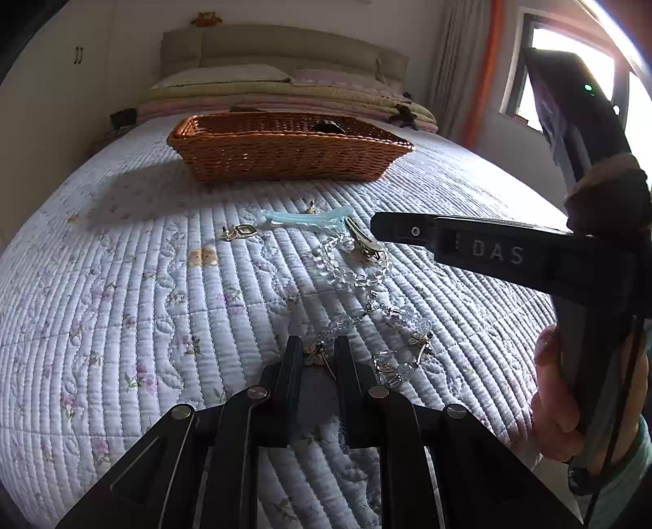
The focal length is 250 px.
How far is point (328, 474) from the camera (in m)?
0.081
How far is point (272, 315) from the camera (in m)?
0.136
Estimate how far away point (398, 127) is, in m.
1.085
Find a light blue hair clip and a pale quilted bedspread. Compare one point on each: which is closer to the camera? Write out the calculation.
Light blue hair clip: at (331, 219), depth ~ 20.7 cm
Pale quilted bedspread: at (130, 313), depth ~ 11.6 cm
Comparison: 11.6 < 20.7
Closer to the camera: pale quilted bedspread
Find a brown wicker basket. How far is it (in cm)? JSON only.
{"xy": [232, 145], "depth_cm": 19.8}
